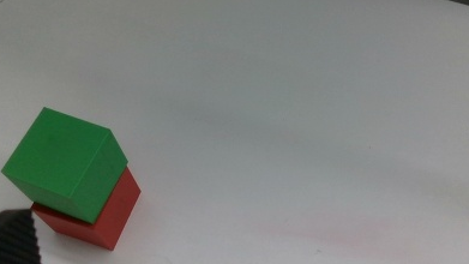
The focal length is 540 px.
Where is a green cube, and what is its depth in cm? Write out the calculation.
Pixel: (65, 166)
Opposite edges: (24, 138), (111, 188)
Size in the image = √((111 − 24)² + (188 − 138)²) = 100 px
Real size ≈ 6.6 cm
Depth = focal length × real size ÷ size in the image = 540 × 6.6 ÷ 100 = 35.6 cm
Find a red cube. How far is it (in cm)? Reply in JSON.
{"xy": [100, 233], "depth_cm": 38.3}
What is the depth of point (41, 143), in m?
0.341
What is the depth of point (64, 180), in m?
0.328
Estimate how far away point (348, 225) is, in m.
0.415
